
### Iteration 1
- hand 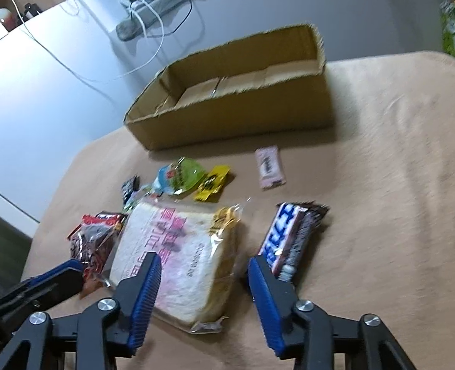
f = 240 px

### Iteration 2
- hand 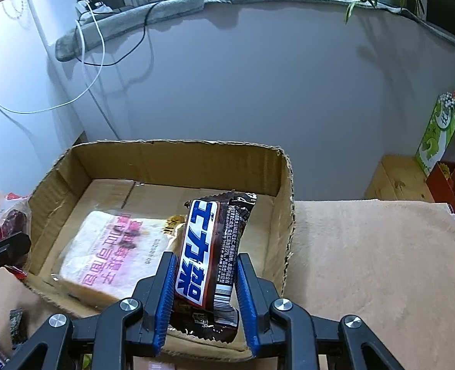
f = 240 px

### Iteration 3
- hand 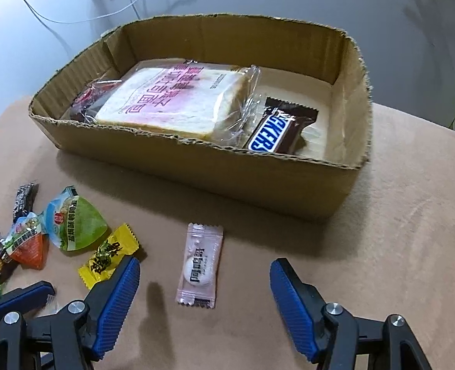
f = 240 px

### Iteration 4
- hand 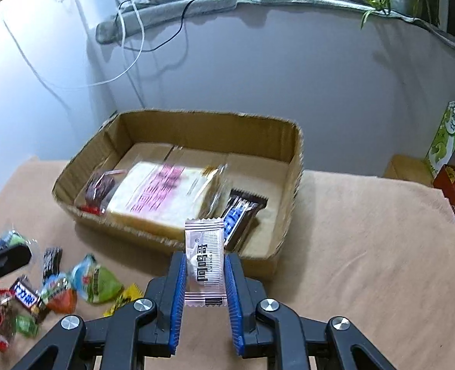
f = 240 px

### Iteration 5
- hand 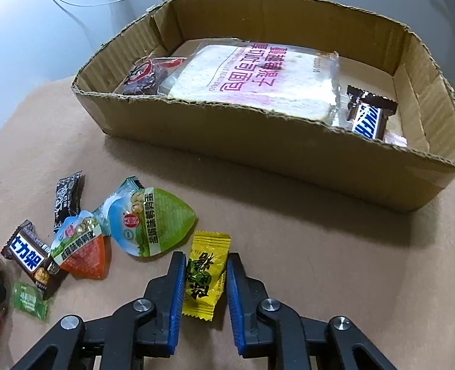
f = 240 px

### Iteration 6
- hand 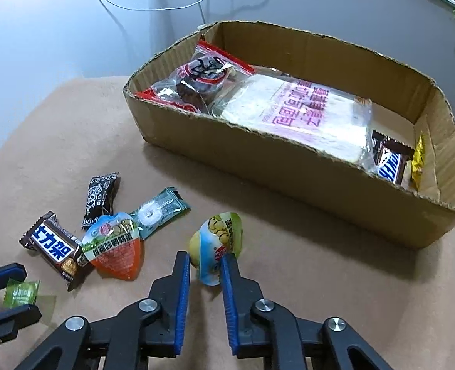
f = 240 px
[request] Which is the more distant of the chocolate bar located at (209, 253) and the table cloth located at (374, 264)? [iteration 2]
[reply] the table cloth
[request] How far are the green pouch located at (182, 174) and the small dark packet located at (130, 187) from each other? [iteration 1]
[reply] 9 cm
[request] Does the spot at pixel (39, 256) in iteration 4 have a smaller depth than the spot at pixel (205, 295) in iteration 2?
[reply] no
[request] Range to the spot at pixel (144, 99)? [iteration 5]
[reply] 11 cm
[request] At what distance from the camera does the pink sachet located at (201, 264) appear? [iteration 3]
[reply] 13 cm
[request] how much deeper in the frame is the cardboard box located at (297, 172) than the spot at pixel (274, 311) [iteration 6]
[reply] 6 cm
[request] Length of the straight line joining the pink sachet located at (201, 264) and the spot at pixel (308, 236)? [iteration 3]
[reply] 7 cm
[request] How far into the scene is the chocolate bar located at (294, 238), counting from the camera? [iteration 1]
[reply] 16 cm
